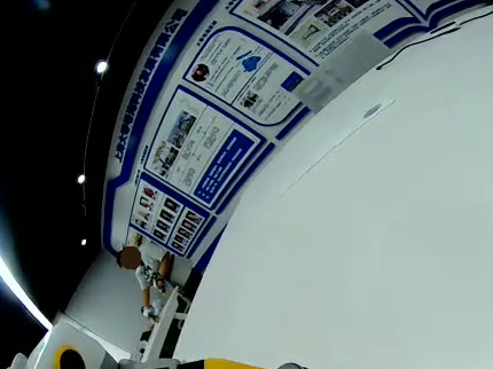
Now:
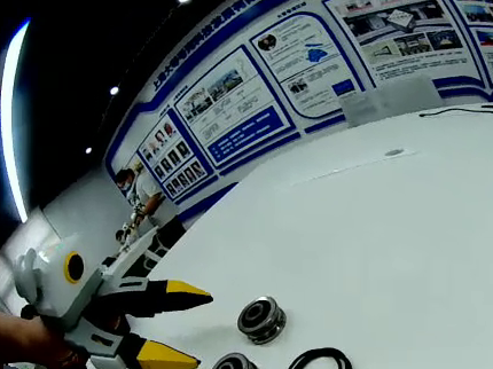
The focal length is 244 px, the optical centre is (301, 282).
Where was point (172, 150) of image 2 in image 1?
[162, 210]
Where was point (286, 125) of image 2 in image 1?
[256, 141]
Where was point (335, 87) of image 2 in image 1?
[284, 85]
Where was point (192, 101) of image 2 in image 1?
[158, 157]
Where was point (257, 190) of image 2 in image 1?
[249, 216]
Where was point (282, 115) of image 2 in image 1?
[248, 133]
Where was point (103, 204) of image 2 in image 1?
[120, 284]
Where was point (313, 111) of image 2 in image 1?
[275, 116]
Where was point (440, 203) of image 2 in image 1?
[458, 140]
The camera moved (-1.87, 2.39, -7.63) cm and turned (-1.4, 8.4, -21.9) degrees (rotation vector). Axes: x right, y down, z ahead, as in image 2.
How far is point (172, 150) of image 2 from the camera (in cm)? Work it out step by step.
Same point in image 1: (162, 210)
Lens distortion: too large to triangulate
Depth by eye ≈ 249.4 cm
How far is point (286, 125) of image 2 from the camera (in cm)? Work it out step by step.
Same point in image 1: (256, 141)
Lens distortion: too large to triangulate
Depth by eye ≈ 197.0 cm
